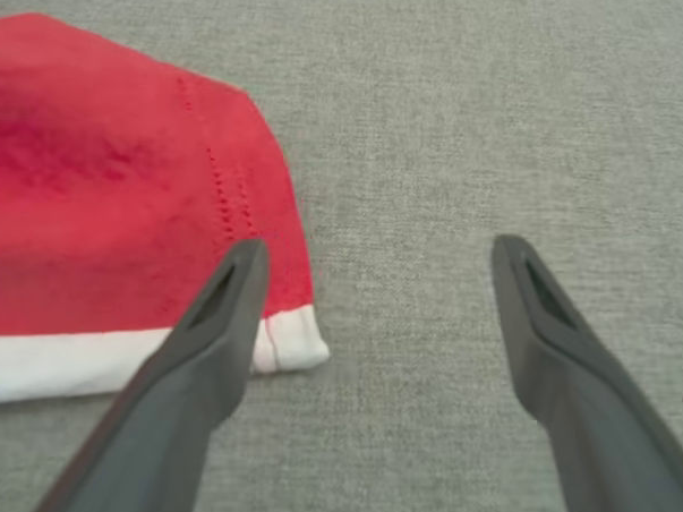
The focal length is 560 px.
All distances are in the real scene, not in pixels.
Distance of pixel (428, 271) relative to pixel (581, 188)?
5.7 cm

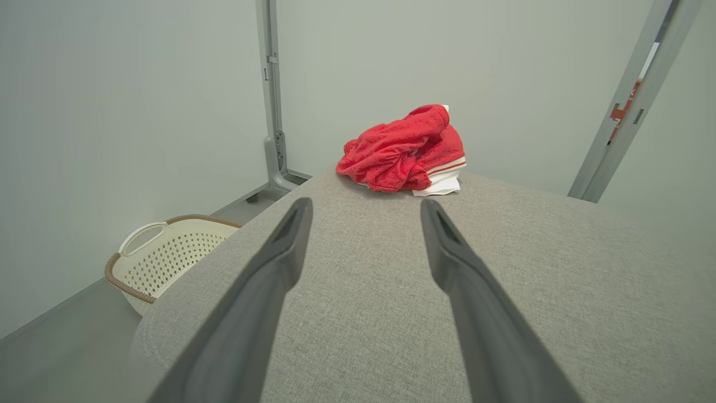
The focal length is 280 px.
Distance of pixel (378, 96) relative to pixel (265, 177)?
49.3 cm

